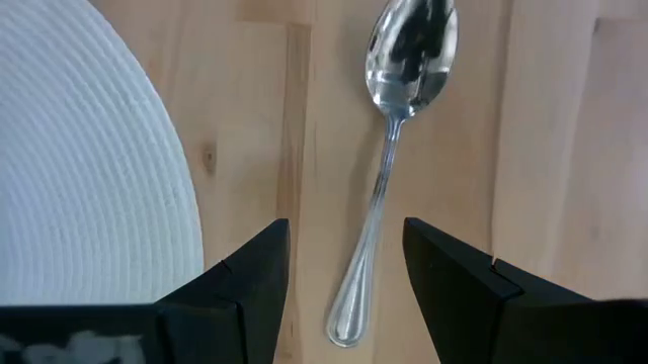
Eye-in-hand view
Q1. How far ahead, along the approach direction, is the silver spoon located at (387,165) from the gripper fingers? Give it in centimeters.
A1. ~5.7 cm

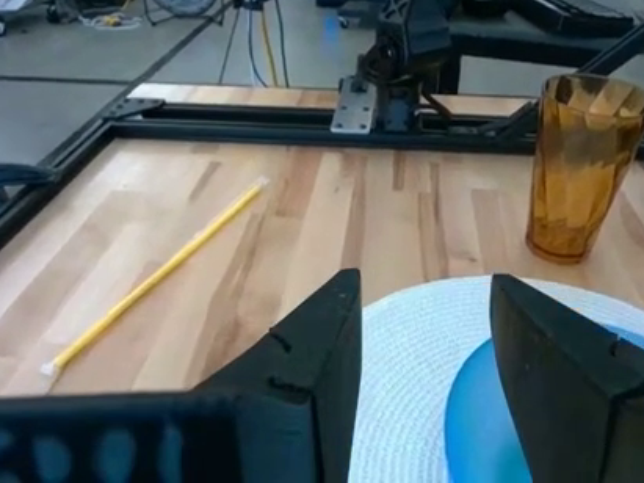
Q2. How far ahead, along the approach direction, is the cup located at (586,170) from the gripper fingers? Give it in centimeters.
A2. ~30.7 cm

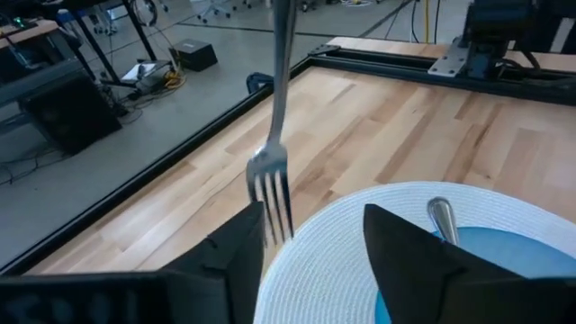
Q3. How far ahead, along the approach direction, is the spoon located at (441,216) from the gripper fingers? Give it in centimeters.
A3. ~12.2 cm

